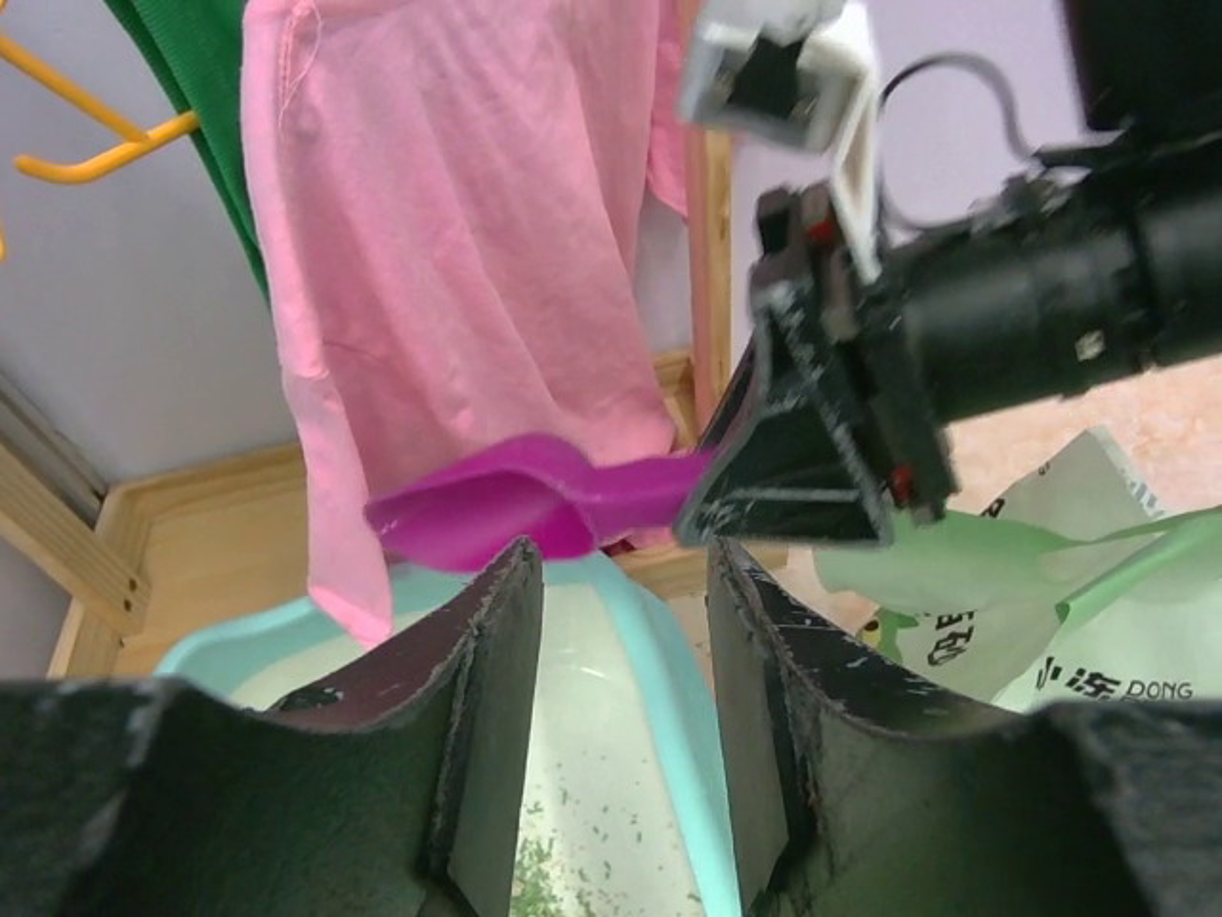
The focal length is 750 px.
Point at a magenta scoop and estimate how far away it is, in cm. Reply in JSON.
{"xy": [531, 486], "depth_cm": 31.7}
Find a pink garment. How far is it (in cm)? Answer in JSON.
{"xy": [451, 153], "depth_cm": 34.3}
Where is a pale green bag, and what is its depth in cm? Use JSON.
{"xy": [1075, 591], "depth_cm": 24.2}
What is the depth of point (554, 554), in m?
0.32
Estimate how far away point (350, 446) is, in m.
0.33
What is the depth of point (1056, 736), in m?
0.03
